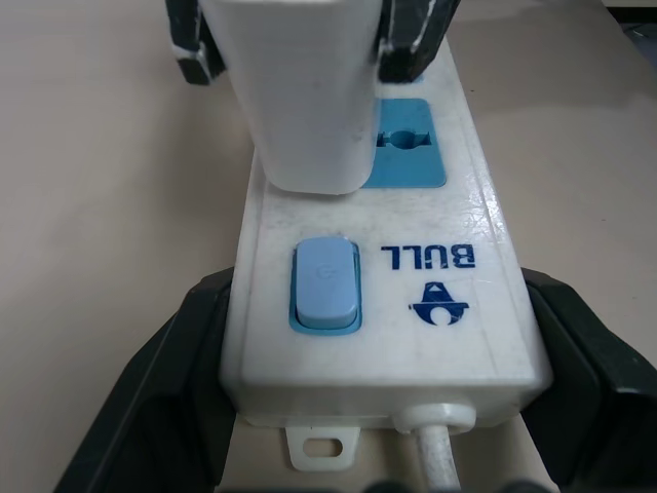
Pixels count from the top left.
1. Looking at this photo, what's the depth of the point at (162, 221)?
approx. 12.1 cm
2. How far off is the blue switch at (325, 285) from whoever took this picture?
approx. 7.3 cm
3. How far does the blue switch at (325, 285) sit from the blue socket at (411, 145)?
approx. 5.0 cm
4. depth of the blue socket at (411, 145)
approx. 10.4 cm
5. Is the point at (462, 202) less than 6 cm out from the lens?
nope
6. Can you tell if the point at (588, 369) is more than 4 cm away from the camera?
yep
